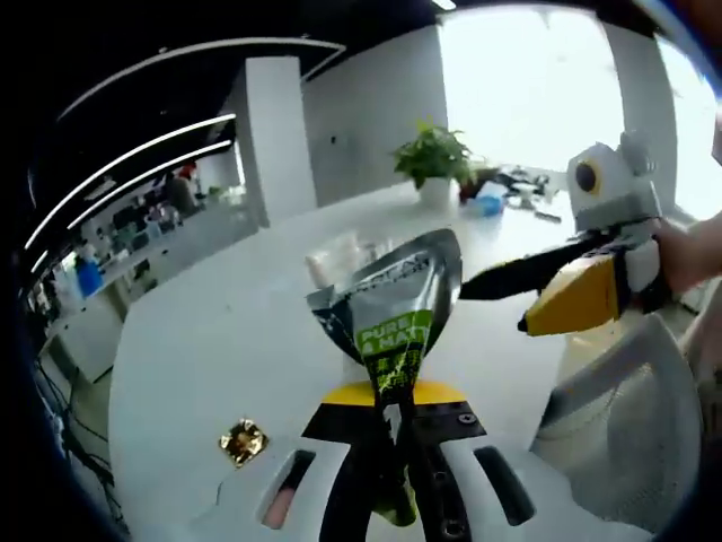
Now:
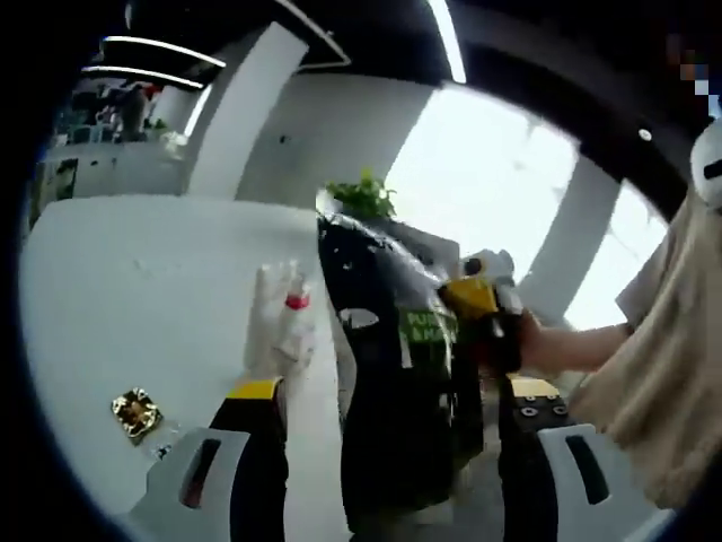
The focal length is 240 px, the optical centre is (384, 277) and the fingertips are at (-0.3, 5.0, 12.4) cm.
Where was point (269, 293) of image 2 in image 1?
[329, 281]
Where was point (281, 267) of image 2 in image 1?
[338, 249]
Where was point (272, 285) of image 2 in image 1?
[331, 272]
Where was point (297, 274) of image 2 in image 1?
[362, 249]
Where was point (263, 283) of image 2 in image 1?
[320, 275]
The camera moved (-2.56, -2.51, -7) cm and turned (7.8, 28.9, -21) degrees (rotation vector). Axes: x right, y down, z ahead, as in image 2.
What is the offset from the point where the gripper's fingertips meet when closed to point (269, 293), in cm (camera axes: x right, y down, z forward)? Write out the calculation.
In image 1: (329, 281)
Lens distortion: too large to triangulate
Estimated depth ≈ 23.7 cm
Right of the camera ≈ -12.5 cm
Down from the camera ≈ 1.6 cm
From the fingertips = (right, down, depth) - fingertips = (-12.5, 1.6, 23.7) - (-0.3, 5.0, 12.4) = (-12.2, -3.4, 11.3) cm
Between the fingers? no
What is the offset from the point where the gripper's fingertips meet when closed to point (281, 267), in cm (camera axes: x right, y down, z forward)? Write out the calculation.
In image 1: (338, 249)
Lens distortion: small
Without the rotation = (338, 249) rotated by (-7.8, -28.9, 21) degrees = (201, 235)
Disparity in x = 201 - 281 = -80 px
Pixels from centre = 201 - 384 = -183 px
Depth = (focal length × move right - pixels from centre × move ahead) / disparity = (240 × (-2.56) - (-183) × (-7)) / (-80) = (-614.4 - 1281) / (-80) = -1895.4 / (-80) = 23.7 cm
Right of the camera ≈ -10.9 cm
Down from the camera ≈ -1.1 cm
From the fingertips = (right, down, depth) - fingertips = (-10.9, -1.1, 23.7) - (-0.3, 5.0, 12.4) = (-10.6, -6.1, 11.3) cm
Between the fingers? no
